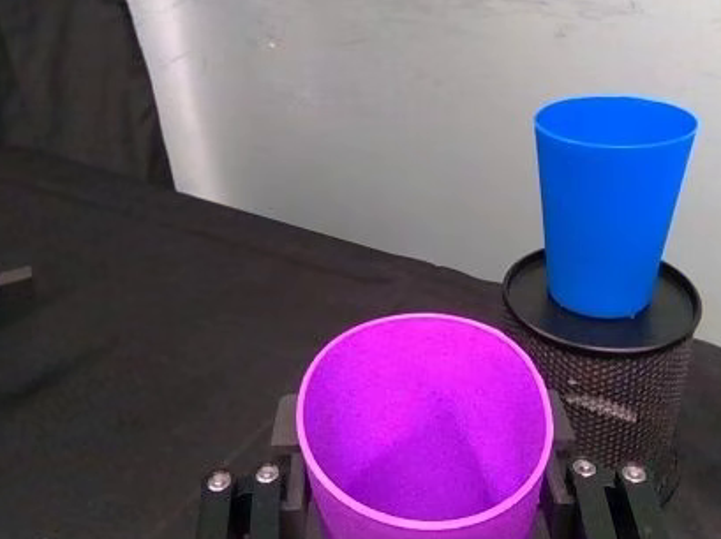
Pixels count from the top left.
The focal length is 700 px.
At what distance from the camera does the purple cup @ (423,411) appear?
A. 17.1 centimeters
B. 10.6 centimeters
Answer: A
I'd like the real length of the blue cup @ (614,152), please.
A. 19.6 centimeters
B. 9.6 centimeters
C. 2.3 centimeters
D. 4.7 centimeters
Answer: B
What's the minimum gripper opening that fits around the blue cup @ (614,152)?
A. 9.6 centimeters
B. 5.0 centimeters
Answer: B
